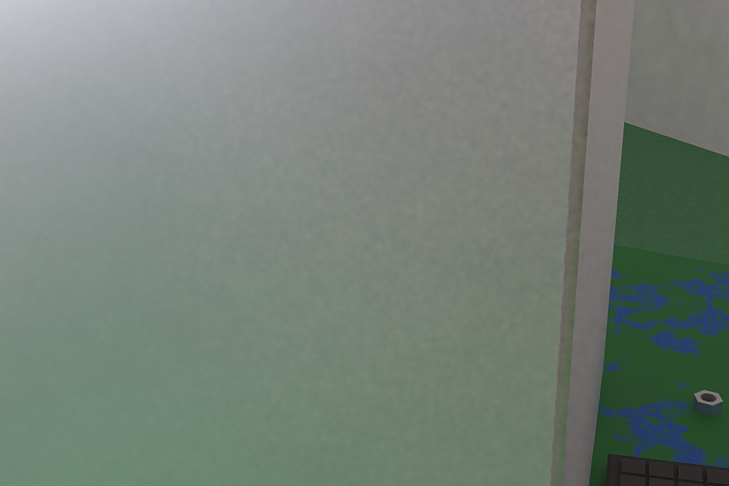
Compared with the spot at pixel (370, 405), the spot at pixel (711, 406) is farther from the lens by 0.48m.
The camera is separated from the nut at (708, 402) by 0.81m.
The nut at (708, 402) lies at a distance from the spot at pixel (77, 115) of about 0.63m.
